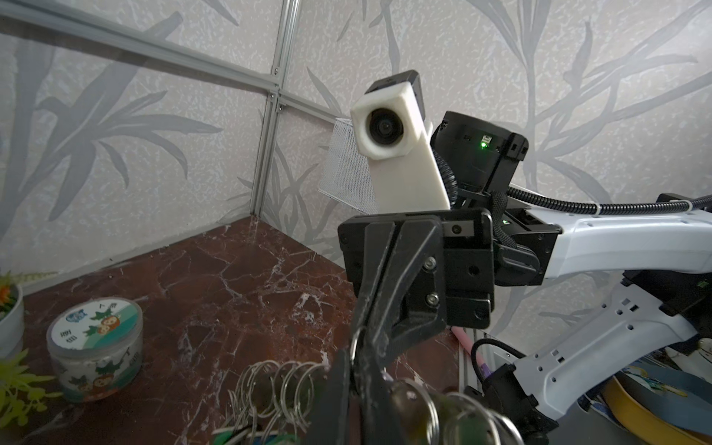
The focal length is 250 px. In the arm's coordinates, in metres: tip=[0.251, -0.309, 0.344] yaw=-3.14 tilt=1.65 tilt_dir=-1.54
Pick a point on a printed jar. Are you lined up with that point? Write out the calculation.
Printed jar: at (95, 336)
Going straight down, the gripper lands: below the picture
Error right in the picture ≈ -0.249 m
Error up in the picture ≈ 0.164 m
Picture right, in the arm's axes = (cos(yaw), sin(yaw)) = (cos(-3.14), sin(-3.14)) = (-1.000, -0.002)
Picture up, in the arm's axes = (-sin(yaw), cos(yaw)) = (0.002, -1.000)
Move = error right × picture right + error up × picture up = -0.249 × (-1.000, -0.002) + 0.164 × (0.002, -1.000) = (0.249, -0.164) m
Target = tip + move = (0.251, -0.309) + (0.249, -0.164) = (0.500, -0.473) m
Length of the move = √(0.249² + (-0.164)²) = 0.298 m
Lined up (within 0.02 m)? 0.298 ≥ 0.02, so no
